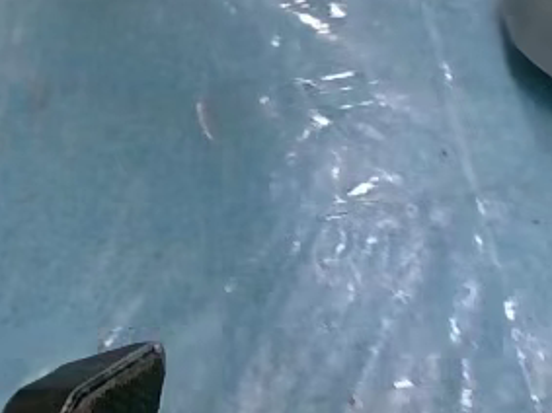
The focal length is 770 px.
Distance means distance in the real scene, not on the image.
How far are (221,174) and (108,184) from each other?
2.5cm

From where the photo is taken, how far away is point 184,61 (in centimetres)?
19.9

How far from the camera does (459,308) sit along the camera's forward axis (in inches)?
5.38

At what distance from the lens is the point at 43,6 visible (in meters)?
0.23

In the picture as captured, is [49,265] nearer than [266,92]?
Yes

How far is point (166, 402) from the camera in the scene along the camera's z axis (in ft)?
0.44

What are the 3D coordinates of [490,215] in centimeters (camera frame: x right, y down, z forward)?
(4.2, 0.2, 15.0)

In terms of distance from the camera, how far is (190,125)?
0.18 m

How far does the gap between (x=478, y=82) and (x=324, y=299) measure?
0.07m

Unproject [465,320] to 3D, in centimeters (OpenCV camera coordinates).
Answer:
(3.4, 2.1, 13.5)

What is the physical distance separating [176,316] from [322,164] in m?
0.05

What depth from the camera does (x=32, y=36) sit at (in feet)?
0.72

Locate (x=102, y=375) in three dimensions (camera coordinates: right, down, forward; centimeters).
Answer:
(-1.9, 1.9, 8.5)

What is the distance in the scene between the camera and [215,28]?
20.6 centimetres

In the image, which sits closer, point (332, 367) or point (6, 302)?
point (332, 367)

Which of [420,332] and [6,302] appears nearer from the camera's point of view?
[420,332]

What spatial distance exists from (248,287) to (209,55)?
7.4 cm

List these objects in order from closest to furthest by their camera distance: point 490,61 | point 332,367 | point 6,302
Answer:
point 332,367
point 6,302
point 490,61

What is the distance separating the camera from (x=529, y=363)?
127mm

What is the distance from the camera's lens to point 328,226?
155 mm

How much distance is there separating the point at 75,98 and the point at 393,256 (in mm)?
94

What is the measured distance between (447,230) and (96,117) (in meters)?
0.09

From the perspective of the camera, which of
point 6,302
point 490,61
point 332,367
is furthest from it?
point 490,61
